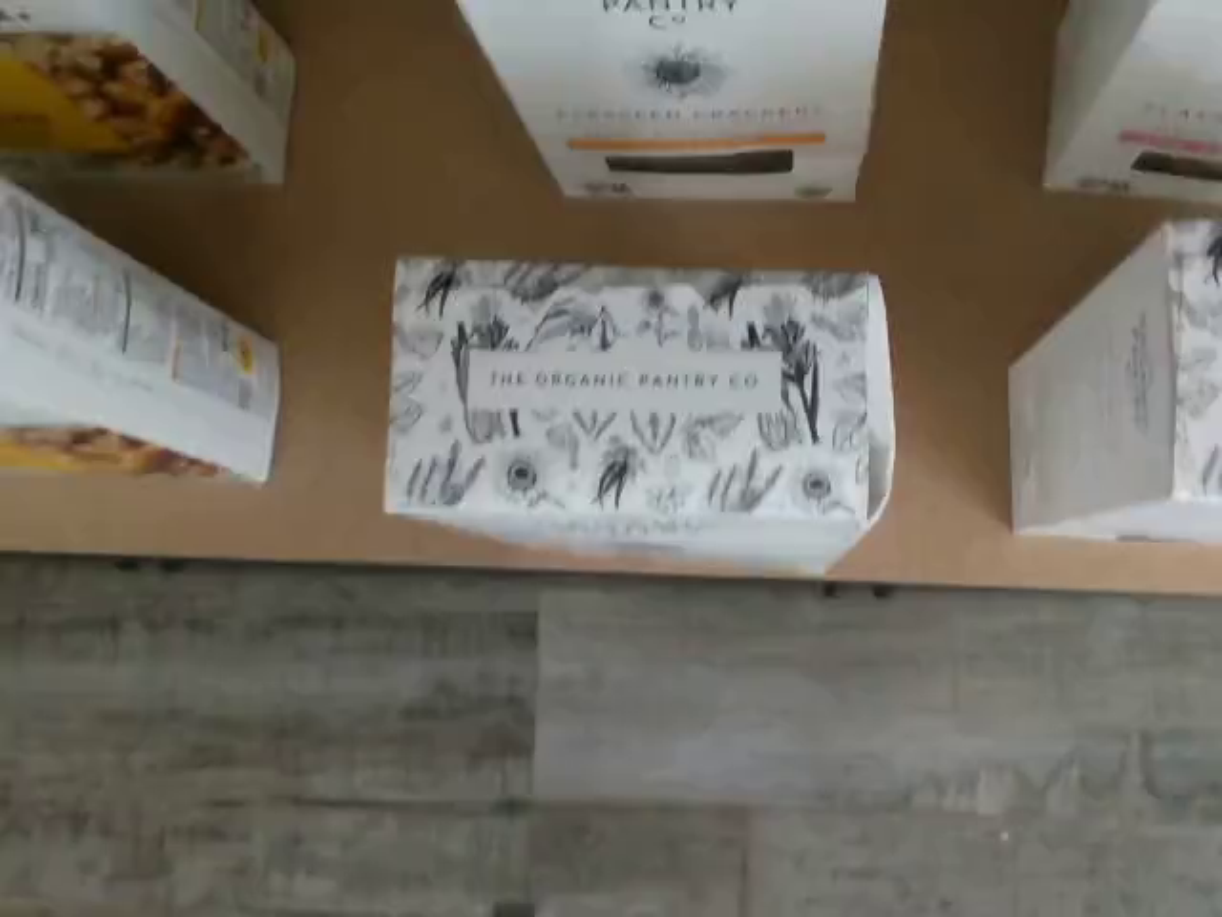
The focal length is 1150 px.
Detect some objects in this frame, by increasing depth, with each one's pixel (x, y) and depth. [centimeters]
- white patterned box: [715, 415], 27.1 cm
- white patterned box: [1116, 413], 30.9 cm

